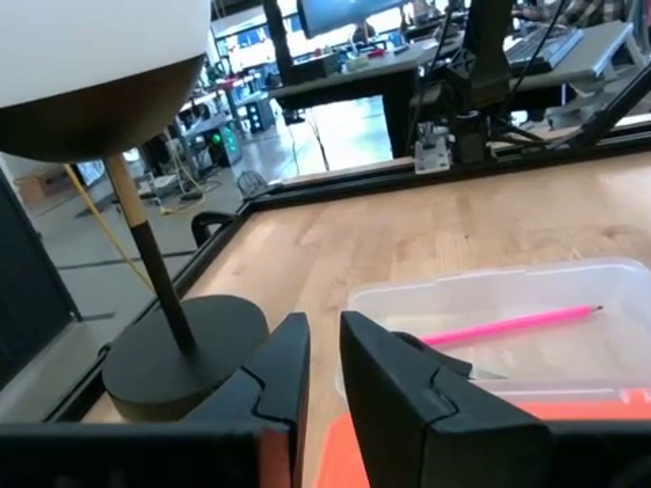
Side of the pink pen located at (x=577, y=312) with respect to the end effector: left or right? right
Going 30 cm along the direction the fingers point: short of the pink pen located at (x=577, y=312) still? No.
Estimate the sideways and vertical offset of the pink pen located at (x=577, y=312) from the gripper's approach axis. Right 21.2 cm, down 10.1 cm.
